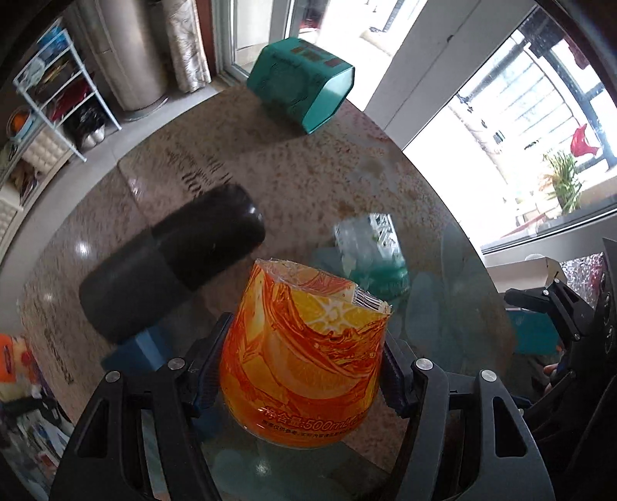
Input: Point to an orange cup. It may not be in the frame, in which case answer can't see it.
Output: (305, 370)
